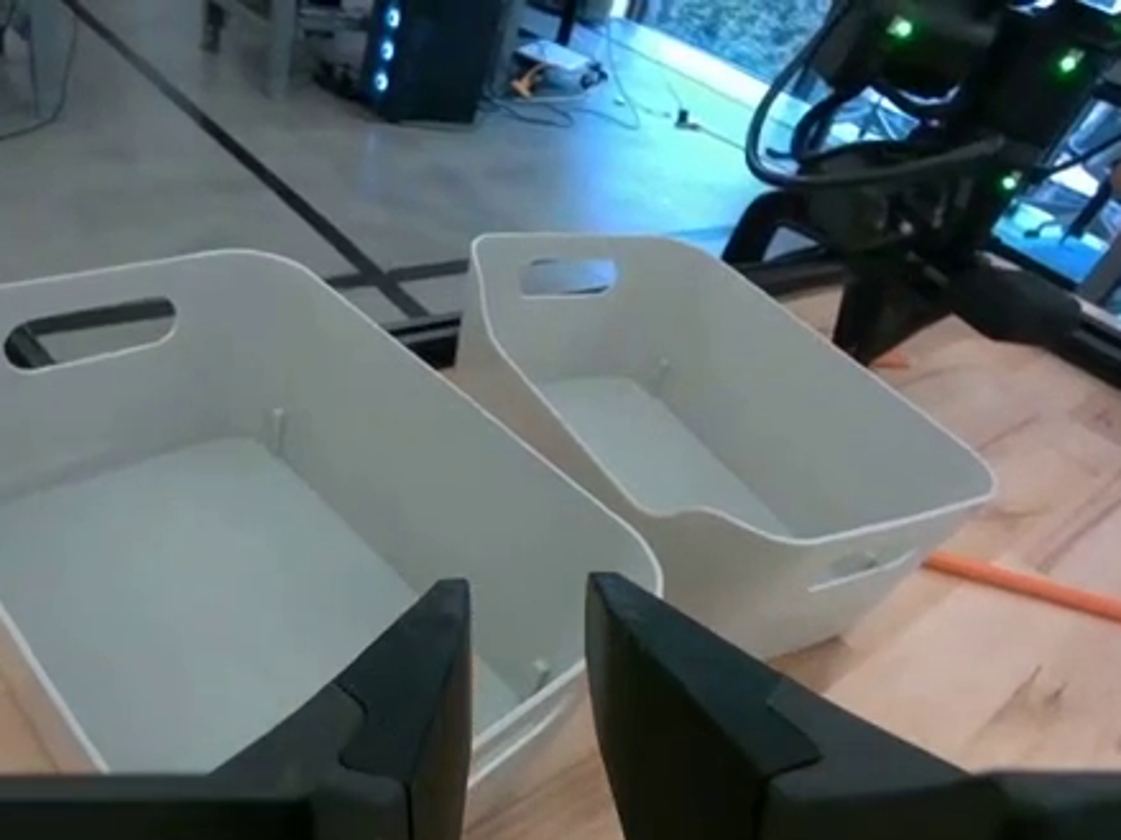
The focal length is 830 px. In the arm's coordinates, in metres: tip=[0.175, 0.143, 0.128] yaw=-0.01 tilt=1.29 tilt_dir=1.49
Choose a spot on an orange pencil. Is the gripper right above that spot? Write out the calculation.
Orange pencil: at (976, 570)
Where the gripper would land: below the picture
Offset right in the picture ≈ 0.278 m
Offset up in the picture ≈ 0.207 m
Picture right, in the arm's axes = (cos(yaw), sin(yaw)) = (cos(-0.01), sin(-0.01)) = (1.000, -0.010)
Picture up, in the arm's axes = (-sin(yaw), cos(yaw)) = (0.010, 1.000)
Move = offset right × picture right + offset up × picture up = 0.278 × (1.000, -0.010) + 0.207 × (0.010, 1.000) = (0.280, 0.204) m
Goal = tip + move = (0.175, 0.143) + (0.280, 0.204) = (0.455, 0.347) m
Distance to move = √(0.280² + 0.204²) = 0.346 m
Lined up (within 0.02 m)? 0.346 ≥ 0.02, so no
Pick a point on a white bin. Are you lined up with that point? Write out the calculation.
White bin: at (792, 486)
Where the gripper would land: below the picture
Offset right in the picture ≈ 0.186 m
Offset up in the picture ≈ 0.231 m
Picture right, in the arm's axes = (cos(yaw), sin(yaw)) = (cos(-0.01), sin(-0.01)) = (1.000, -0.010)
Picture up, in the arm's axes = (-sin(yaw), cos(yaw)) = (0.010, 1.000)
Move = offset right × picture right + offset up × picture up = 0.186 × (1.000, -0.010) + 0.231 × (0.010, 1.000) = (0.188, 0.229) m
Goal = tip + move = (0.175, 0.143) + (0.188, 0.229) = (0.363, 0.372) m
Distance to move = √(0.188² + 0.229²) = 0.296 m
Lined up (within 0.02 m)? 0.296 ≥ 0.02, so no
